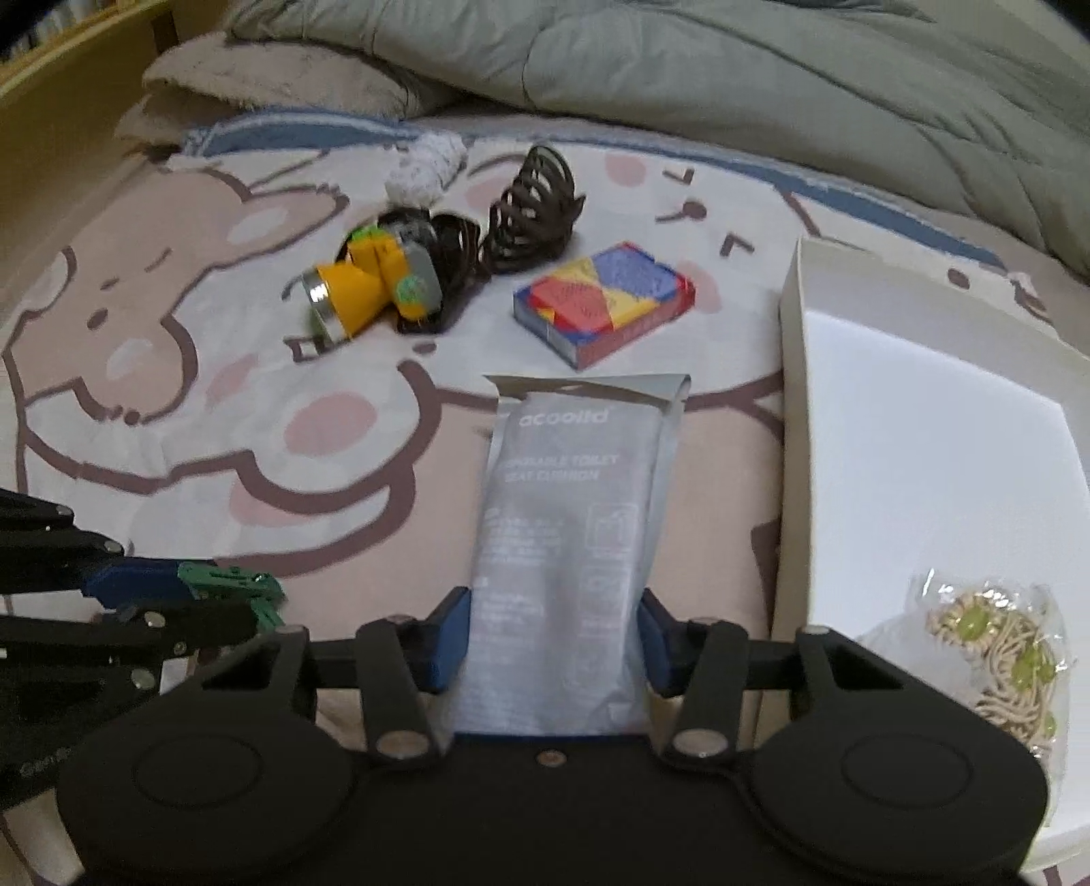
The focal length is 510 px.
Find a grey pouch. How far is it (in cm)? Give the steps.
Pixel: (580, 456)
Edges: (477, 545), (650, 566)
Size in pixels = √((650 − 477)² + (566 − 545)²) = 174 px
Physical size ≈ 4.9 cm
Depth = focal length × physical size / size in pixels = 510 × 4.9 / 174 = 14.4 cm
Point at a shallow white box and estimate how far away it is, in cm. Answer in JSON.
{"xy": [937, 444], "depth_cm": 22.7}
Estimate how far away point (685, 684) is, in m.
0.091
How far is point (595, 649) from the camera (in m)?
0.119
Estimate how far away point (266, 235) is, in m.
0.341
